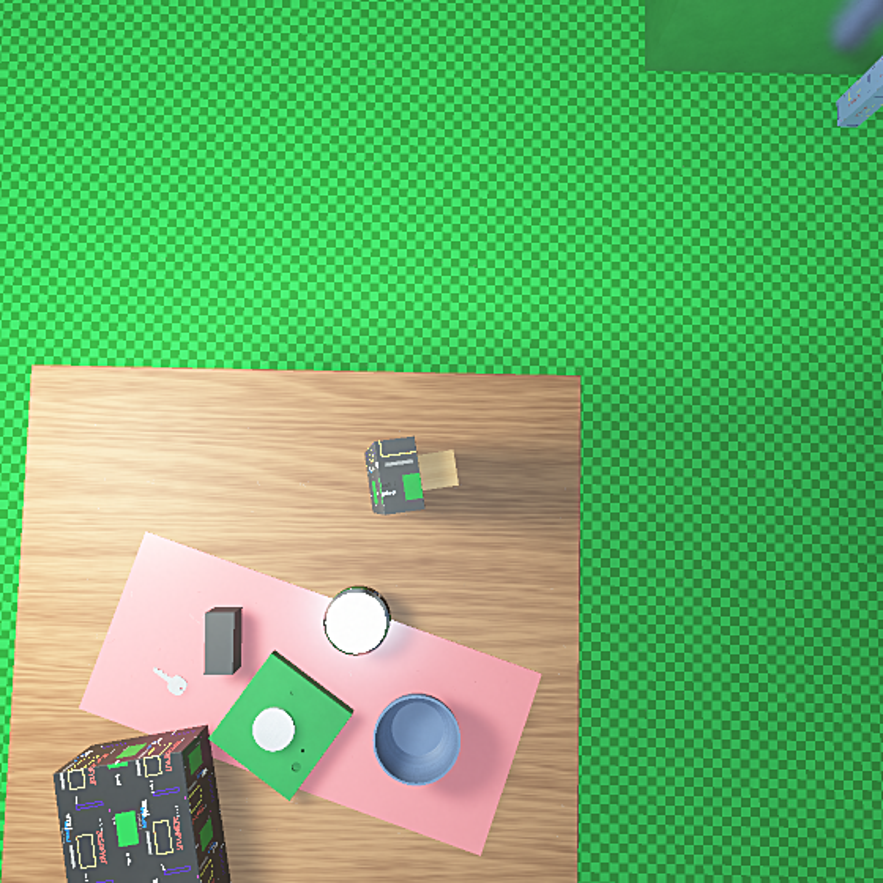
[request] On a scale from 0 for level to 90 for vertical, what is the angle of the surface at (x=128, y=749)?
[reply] 90°
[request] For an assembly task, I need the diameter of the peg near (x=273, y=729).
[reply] 53 mm
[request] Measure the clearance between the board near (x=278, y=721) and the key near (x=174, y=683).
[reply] 64 mm
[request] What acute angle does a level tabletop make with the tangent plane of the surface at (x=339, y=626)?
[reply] 0°
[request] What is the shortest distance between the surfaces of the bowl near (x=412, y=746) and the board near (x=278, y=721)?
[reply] 36 mm
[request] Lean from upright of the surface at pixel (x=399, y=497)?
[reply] 80°
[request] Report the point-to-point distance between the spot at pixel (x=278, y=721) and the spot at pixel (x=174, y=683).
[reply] 151 mm
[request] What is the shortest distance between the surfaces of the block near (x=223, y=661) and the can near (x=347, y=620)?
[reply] 114 mm
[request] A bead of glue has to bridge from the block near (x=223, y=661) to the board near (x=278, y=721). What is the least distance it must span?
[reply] 22 mm
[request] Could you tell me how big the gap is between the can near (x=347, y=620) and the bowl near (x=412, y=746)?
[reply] 66 mm
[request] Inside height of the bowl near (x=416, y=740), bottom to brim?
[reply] 40 mm
